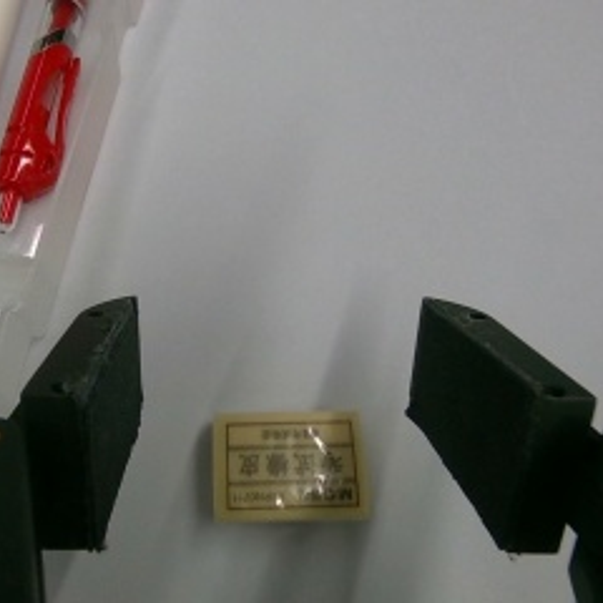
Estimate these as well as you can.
Prompt: What's the grasp width for the small yellow eraser, in inches?
Response: roughly 1.2in

